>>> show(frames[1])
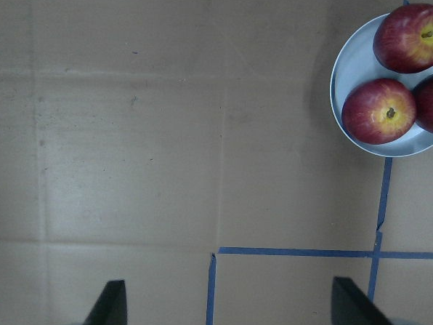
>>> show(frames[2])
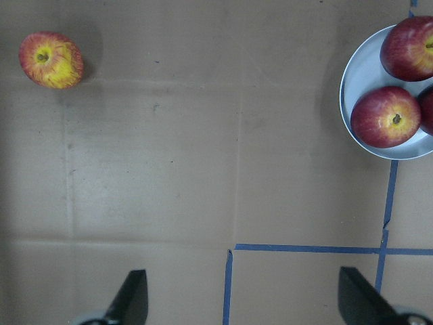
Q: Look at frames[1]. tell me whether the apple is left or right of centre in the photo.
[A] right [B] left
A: [A]
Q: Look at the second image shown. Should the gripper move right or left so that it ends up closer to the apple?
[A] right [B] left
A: [B]
